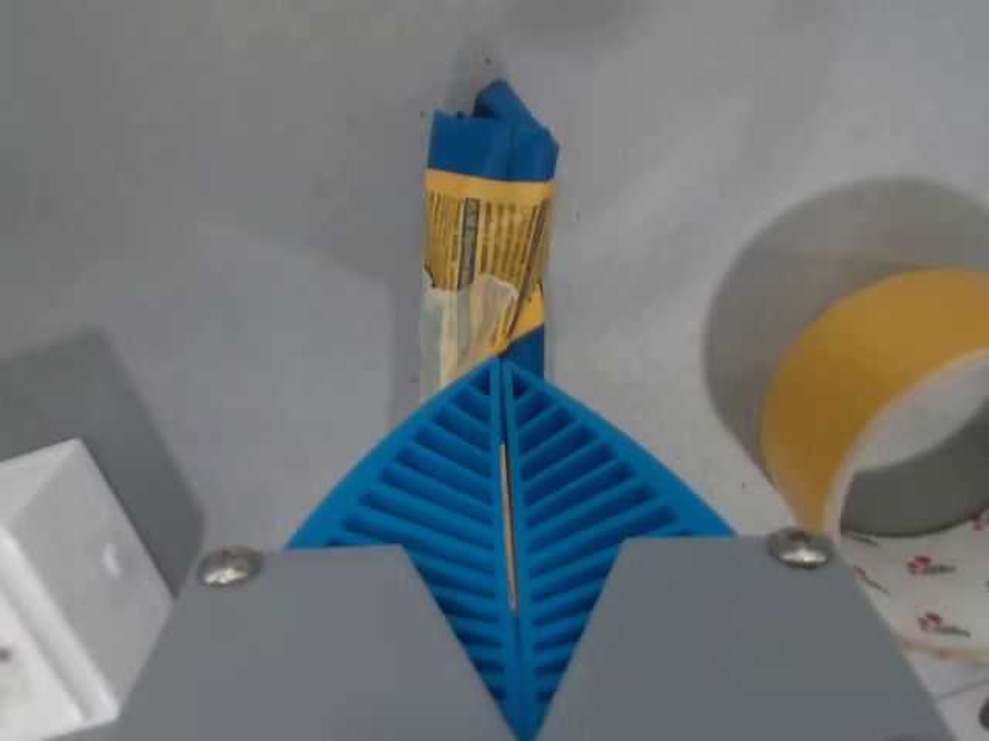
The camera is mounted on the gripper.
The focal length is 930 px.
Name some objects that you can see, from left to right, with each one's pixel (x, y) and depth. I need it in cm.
- white plastic box: [84, 604]; 23.8 cm
- blue yellow folded wrapper: [490, 172]; 19.5 cm
- yellow tape roll: [886, 341]; 21.9 cm

